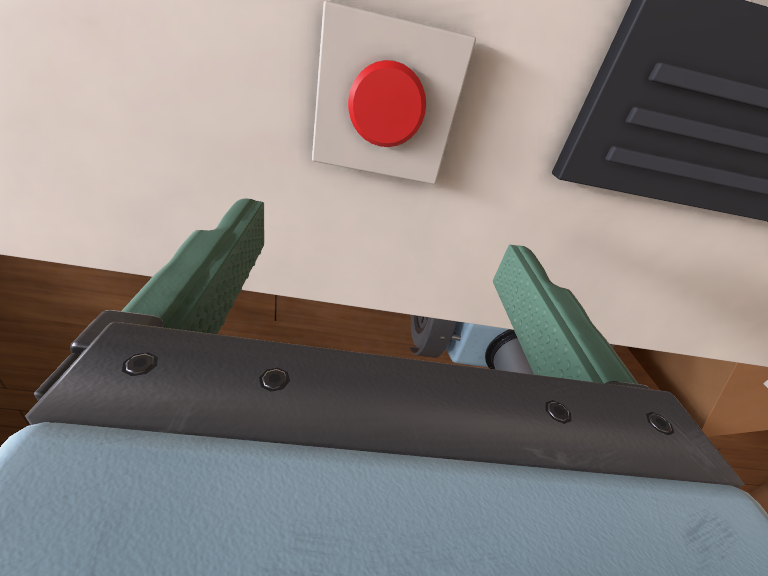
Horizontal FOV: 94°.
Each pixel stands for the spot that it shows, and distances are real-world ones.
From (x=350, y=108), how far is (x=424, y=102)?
5.7cm

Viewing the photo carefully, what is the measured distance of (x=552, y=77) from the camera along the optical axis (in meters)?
0.29

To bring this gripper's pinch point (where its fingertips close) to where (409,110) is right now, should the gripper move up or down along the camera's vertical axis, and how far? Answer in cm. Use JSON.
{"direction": "up", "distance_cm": 11.7}

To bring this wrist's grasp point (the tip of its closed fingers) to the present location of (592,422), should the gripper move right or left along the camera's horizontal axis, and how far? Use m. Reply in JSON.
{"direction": "right", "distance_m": 0.036}

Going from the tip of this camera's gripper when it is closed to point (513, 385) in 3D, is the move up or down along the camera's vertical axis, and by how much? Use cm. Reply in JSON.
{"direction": "down", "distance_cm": 3.7}

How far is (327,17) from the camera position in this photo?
24.9cm

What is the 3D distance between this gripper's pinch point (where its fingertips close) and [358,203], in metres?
0.21

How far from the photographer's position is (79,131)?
0.31 m

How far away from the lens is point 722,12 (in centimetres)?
24.9

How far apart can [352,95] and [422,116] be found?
0.182ft

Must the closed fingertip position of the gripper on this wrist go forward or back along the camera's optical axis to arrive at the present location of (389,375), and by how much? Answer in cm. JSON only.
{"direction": "back", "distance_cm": 8.7}

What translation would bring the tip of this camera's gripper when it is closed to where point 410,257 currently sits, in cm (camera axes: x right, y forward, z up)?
(2.7, 23.1, 1.4)

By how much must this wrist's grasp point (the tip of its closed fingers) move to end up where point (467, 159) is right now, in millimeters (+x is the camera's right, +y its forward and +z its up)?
(74, 172, 98)

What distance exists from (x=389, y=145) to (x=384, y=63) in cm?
5.7

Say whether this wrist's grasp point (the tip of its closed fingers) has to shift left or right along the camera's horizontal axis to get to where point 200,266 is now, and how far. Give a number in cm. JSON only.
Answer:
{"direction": "left", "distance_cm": 5.2}

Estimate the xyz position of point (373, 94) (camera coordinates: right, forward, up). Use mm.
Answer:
(-8, 267, 144)

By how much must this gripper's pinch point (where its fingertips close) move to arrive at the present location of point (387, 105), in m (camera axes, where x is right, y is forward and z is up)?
(0.001, 0.120, 0.120)

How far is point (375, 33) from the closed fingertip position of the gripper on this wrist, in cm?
19.2

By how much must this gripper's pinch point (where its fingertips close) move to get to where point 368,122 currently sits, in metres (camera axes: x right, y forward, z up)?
(-0.013, 0.127, 0.110)

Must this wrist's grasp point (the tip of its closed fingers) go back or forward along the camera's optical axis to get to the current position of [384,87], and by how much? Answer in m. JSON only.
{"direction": "forward", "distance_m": 0.113}
